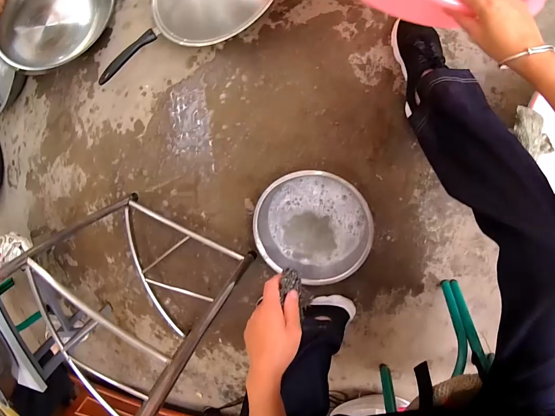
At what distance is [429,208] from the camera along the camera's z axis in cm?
64.2

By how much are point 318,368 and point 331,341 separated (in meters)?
0.099

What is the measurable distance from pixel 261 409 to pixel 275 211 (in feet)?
1.442

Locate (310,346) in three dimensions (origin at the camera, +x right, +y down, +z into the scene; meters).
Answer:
(0.054, 0.261, 0.567)

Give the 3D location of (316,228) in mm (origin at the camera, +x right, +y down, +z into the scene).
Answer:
(84, 45, 694)

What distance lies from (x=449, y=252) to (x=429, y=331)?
240mm

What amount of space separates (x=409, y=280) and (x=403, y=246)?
0.310ft

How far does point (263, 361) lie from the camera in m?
0.355

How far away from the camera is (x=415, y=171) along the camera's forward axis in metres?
0.625

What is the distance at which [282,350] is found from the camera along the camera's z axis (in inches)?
14.13

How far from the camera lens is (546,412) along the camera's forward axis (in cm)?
25.6

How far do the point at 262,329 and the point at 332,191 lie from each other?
0.359 m

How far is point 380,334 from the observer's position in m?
0.772

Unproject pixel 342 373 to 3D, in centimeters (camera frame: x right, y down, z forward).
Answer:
(17.5, 49.5, 85.2)

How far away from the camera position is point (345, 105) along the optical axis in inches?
24.89

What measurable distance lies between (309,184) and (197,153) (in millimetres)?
288

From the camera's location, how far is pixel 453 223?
2.092 feet

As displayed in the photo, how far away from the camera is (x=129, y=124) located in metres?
0.778
